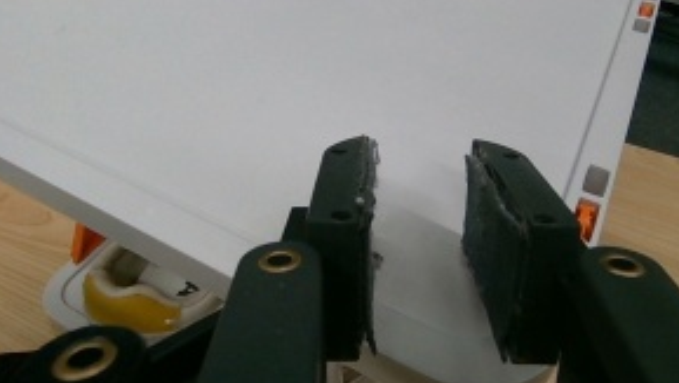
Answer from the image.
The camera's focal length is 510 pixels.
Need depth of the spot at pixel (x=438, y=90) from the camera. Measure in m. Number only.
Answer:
0.149
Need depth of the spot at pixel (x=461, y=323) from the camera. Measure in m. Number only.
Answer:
0.088
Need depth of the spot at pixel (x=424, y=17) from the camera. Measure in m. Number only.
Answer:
0.177
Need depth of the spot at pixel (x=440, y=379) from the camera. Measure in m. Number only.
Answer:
0.090
